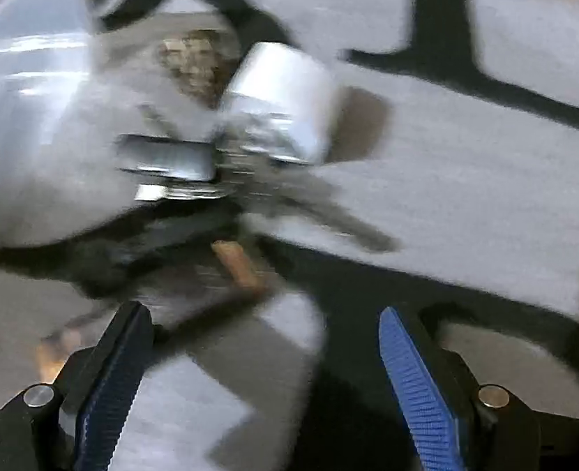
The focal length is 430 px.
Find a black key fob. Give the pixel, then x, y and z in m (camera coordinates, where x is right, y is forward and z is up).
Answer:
[166, 162], at (-0.048, 0.161, 0.028)

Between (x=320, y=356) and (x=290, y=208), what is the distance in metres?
0.06

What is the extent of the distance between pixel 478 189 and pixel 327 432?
4.23 inches

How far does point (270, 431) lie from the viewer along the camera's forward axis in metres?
0.12

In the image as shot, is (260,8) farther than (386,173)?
Yes

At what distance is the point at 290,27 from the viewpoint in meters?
0.21

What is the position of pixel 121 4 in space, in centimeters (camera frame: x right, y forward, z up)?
(-10.7, 23.3, 14.7)

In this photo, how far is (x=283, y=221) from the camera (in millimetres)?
155

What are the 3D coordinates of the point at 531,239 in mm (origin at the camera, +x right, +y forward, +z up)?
(94, 148, -3)

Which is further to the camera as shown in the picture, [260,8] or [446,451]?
[260,8]

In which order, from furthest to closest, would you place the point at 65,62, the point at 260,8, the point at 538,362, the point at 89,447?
the point at 260,8, the point at 65,62, the point at 538,362, the point at 89,447

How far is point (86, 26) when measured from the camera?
0.602ft

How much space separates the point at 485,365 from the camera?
126 mm

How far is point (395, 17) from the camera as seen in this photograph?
0.708ft

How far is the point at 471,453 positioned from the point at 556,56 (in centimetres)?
23.0

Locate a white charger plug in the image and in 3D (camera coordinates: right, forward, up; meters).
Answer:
[282,106], at (-0.002, 0.145, 0.044)

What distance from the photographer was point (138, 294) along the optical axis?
14.2 centimetres

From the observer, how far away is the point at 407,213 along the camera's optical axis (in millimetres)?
156

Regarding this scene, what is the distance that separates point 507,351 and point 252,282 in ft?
0.29
